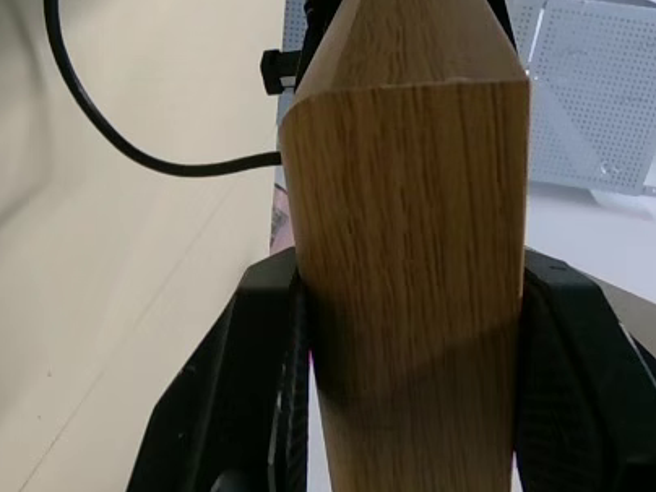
Give me the depth of pixel (348, 0).
Somewhere near 11.6 centimetres.
20 centimetres: is pixel (374, 62) farther than that from the camera?
No
distance pixel (286, 390) and pixel (504, 322)
Straight line: 2.9 centimetres.
How far does the camera sit from pixel (60, 382)?
32.4 centimetres or so.
Report the point-to-point distance between pixel (374, 62) and pixel (60, 382).
Just about 29.8 centimetres.
Camera-to-pixel (504, 322) range?
Close to 8.0 centimetres.
